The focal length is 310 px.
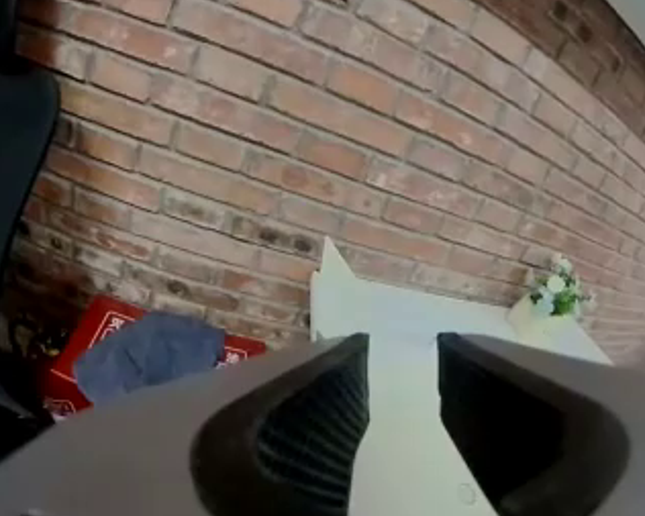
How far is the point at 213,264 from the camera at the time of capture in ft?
1.95

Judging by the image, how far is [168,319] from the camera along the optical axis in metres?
0.63

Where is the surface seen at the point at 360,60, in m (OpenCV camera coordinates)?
(0.046, -0.293, 0.394)

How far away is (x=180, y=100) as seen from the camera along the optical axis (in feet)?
1.40

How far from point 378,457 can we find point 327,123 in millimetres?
460

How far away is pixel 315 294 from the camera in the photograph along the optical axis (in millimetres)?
550

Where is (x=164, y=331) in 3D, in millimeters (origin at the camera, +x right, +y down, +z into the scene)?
(-309, 149, 606)

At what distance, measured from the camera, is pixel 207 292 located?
636 mm

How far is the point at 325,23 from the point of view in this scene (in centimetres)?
36.3

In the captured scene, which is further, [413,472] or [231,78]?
[231,78]

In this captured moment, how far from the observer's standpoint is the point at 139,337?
57.5cm

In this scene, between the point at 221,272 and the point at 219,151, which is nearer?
the point at 219,151

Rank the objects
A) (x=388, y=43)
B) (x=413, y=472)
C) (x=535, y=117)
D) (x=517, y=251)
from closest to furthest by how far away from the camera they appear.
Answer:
(x=413, y=472)
(x=388, y=43)
(x=535, y=117)
(x=517, y=251)

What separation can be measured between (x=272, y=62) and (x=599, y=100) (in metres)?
0.64

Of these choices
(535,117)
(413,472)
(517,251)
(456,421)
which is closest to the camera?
(456,421)

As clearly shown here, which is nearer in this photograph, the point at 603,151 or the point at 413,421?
the point at 413,421

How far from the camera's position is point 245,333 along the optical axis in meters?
0.70

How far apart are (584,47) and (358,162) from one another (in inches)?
19.69

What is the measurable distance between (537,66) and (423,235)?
391 millimetres

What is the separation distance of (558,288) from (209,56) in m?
0.76

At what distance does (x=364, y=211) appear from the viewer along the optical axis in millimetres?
541

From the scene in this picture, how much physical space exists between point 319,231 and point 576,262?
0.69 meters

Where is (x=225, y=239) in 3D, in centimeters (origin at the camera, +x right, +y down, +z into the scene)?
(-17.6, -3.0, 56.6)
